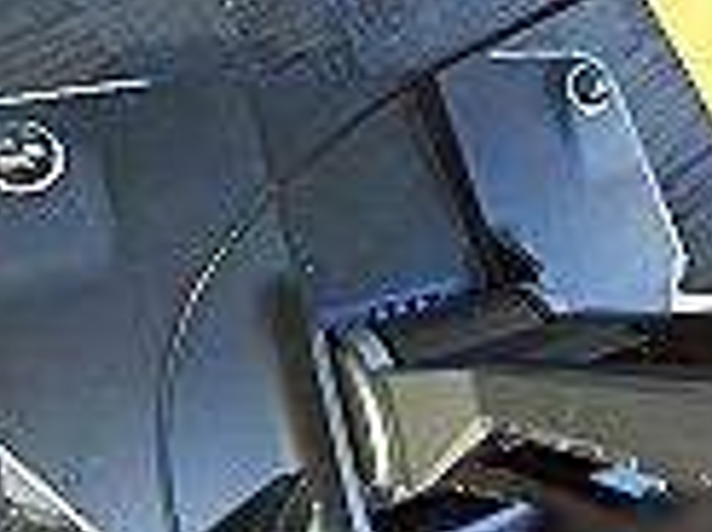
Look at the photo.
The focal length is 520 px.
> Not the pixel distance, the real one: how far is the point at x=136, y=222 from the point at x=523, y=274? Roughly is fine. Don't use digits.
thirty-four centimetres
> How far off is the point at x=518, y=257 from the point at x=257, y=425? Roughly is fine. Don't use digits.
twenty-eight centimetres
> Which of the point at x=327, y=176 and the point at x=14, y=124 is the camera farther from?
the point at x=327, y=176
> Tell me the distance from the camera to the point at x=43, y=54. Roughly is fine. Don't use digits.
sixty-six centimetres
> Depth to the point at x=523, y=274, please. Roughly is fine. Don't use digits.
forty-nine centimetres
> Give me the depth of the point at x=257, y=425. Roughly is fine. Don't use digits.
forty centimetres
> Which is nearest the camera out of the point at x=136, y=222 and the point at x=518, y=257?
the point at x=136, y=222
